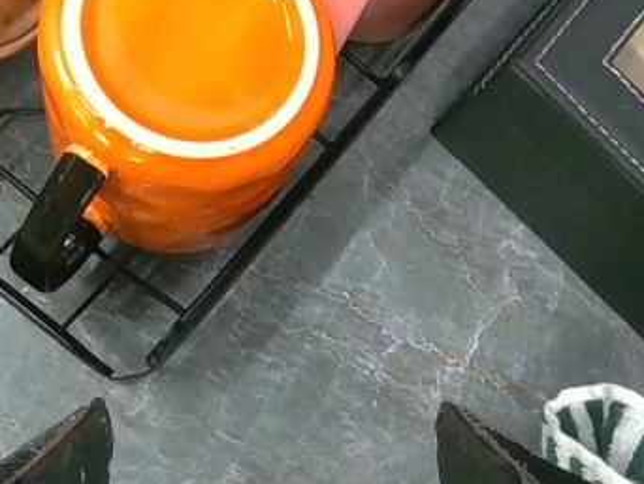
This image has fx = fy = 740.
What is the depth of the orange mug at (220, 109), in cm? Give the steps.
Real size ≈ 7.6 cm
Endpoints: (42, 88), (318, 122)
Size in pixels = √((318 − 42)² + (122 − 88)²) = 278 px
Distance = focal length × real size ÷ size in pixels = 740 × 7.6 ÷ 278 = 20.2 cm
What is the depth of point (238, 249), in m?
0.304
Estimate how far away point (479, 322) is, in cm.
32.6
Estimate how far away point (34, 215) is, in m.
0.210
